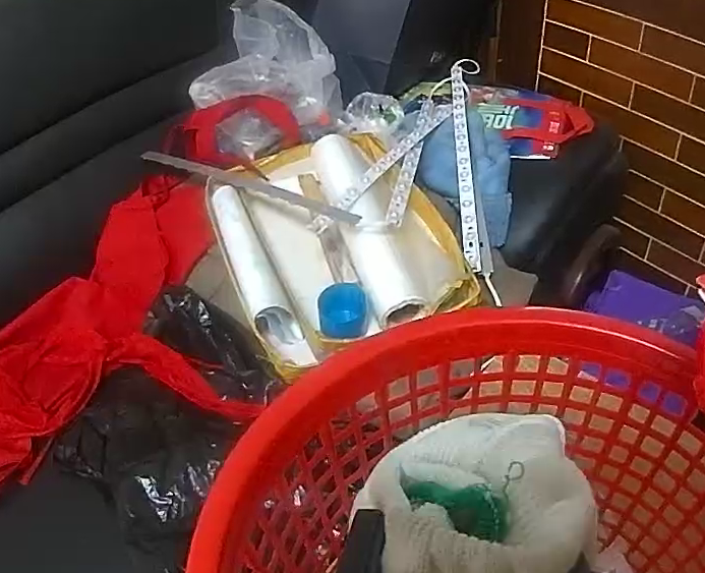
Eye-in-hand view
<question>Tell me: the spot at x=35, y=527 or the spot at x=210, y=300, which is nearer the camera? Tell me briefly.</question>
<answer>Looks like the spot at x=35, y=527.</answer>
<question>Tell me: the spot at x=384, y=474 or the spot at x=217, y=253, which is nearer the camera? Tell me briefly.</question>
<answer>Looks like the spot at x=384, y=474.</answer>
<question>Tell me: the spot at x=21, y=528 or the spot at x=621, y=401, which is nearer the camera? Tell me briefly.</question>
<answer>Looks like the spot at x=621, y=401.</answer>
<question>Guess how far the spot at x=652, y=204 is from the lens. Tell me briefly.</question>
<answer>Depth: 38.7 inches.</answer>
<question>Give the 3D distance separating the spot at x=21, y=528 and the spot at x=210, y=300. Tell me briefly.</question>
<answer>Best guess: 13.2 inches.</answer>
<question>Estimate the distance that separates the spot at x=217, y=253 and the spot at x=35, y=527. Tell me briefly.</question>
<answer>Looks like 14.9 inches.</answer>
